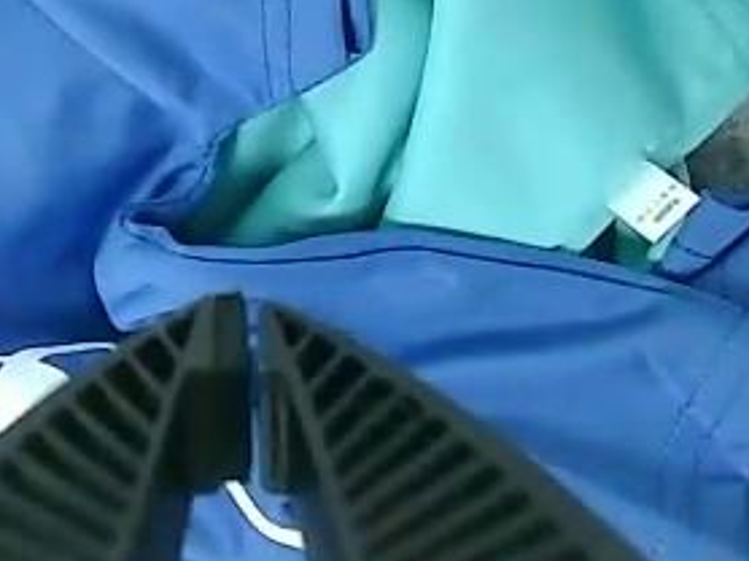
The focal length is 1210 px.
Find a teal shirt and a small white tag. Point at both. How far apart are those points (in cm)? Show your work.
Teal shirt: at (572, 22), depth ≈ 25.5 cm
Small white tag: at (656, 200), depth ≈ 25.9 cm
Offset across the image ≈ 4.2 cm
Depth offset = 25.9 - 25.5 = 0.4 cm
Total distance = √(offset across the image² + depth offset²) = √(4.2² + 0.4²) = 4.2 cm
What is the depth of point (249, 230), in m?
0.272
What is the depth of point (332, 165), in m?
0.267
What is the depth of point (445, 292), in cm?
25.5
